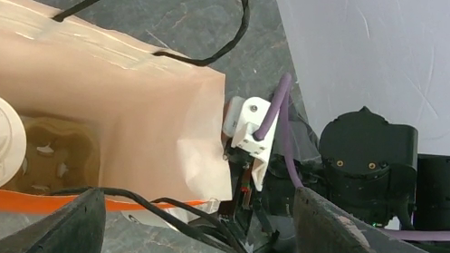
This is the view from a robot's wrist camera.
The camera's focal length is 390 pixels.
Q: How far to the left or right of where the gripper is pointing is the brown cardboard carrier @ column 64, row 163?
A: left by 16.6 centimetres
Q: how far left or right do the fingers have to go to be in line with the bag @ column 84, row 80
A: left by 10.3 centimetres
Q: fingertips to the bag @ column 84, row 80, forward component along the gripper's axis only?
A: 18.7 centimetres
